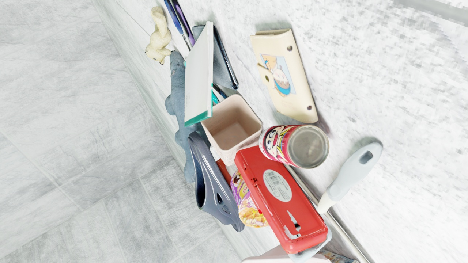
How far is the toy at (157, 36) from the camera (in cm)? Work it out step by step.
Edges: (161, 7), (154, 60)
True size ≈ 13.2 cm
Size in pixels = √((161 - 154)² + (60 - 7)²) = 53 px
Focal length ≈ 340 px
Distance from the camera = focal length × true size / size in pixels = 340 × 13.2 / 53 = 84.7 cm
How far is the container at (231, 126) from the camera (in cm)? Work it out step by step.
Edges: (222, 100), (257, 145)
True size ≈ 10.9 cm
Size in pixels = √((257 - 222)² + (145 - 100)²) = 57 px
Distance from the camera = focal length × true size / size in pixels = 340 × 10.9 / 57 = 65.0 cm
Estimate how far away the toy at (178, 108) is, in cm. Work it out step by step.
Edges: (173, 51), (193, 182)
True size ≈ 34.1 cm
Size in pixels = √((193 - 173)² + (182 - 51)²) = 133 px
Distance from the camera = focal length × true size / size in pixels = 340 × 34.1 / 133 = 87.2 cm
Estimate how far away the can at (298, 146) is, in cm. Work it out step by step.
Edges: (258, 146), (329, 146)
True size ≈ 9.6 cm
Size in pixels = 329 - 258 = 71 px
Distance from the camera = focal length × true size / size in pixels = 340 × 9.6 / 71 = 46.0 cm
